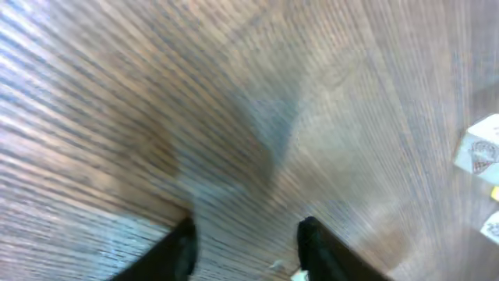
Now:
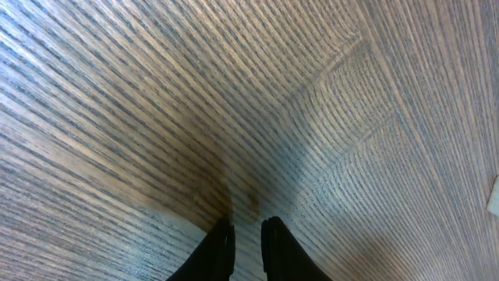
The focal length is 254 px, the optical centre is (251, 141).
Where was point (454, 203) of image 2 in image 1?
[423, 158]
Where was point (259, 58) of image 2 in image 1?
out of view
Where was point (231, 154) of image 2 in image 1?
[172, 104]
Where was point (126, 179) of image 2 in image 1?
[33, 136]
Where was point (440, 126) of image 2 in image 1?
[414, 75]
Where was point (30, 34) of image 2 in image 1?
out of view
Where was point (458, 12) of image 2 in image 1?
out of view
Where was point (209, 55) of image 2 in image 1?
out of view
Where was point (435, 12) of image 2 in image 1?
out of view
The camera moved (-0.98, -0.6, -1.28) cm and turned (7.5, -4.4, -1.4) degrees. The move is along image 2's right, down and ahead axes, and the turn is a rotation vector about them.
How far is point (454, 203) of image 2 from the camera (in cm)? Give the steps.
Same point in image 1: (423, 158)
Lens distortion: small
With the camera's turn undone = (423, 158) rotated by (-7.5, 4.4, 1.4) degrees = (456, 199)
Disparity in y = 199 − 203 = -4 px, too small to triangulate
Depth ≈ 15.4 cm
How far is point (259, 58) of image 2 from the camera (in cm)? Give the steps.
Same point in image 1: out of view, so can't triangulate
Depth ≈ 7.7 cm
